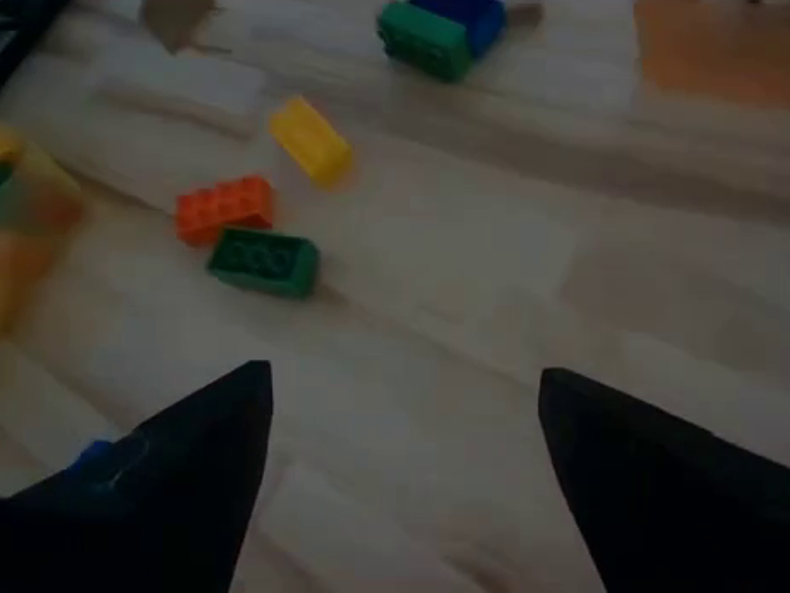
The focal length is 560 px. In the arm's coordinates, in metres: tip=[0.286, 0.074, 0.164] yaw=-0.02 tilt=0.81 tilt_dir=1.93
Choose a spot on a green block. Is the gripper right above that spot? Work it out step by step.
Green block: at (264, 261)
Going straight down, the gripper lands at: (518, 456)
Gap right in the picture ≈ -0.134 m
Gap up in the picture ≈ 0.113 m
Picture right, in the arm's axes = (cos(yaw), sin(yaw)) = (cos(-0.02), sin(-0.02)) = (1.000, -0.020)
Picture up, in the arm's axes = (-sin(yaw), cos(yaw)) = (0.020, 1.000)
Move = gap right × picture right + gap up × picture up = -0.134 × (1.000, -0.020) + 0.113 × (0.020, 1.000) = (-0.132, 0.116) m
Target = tip + move = (0.286, 0.074) + (-0.132, 0.116) = (0.154, 0.190) m
Distance to move = √((-0.132)² + 0.116²) = 0.176 m
Lined up (within 0.02 m)? 0.176 ≥ 0.02, so no
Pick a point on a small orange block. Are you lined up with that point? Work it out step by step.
Small orange block: at (235, 204)
Going straight down, the gripper lands at: (518, 456)
Gap right in the picture ≈ -0.161 m
Gap up in the picture ≈ 0.160 m
Picture right, in the arm's axes = (cos(yaw), sin(yaw)) = (cos(-0.02), sin(-0.02)) = (1.000, -0.020)
Picture up, in the arm's axes = (-sin(yaw), cos(yaw)) = (0.020, 1.000)
Move = gap right × picture right + gap up × picture up = -0.161 × (1.000, -0.020) + 0.160 × (0.020, 1.000) = (-0.158, 0.163) m
Target = tip + move = (0.286, 0.074) + (-0.158, 0.163) = (0.128, 0.237) m
Distance to move = √((-0.158)² + 0.163²) = 0.227 m
Lined up (within 0.02 m)? 0.227 ≥ 0.02, so no
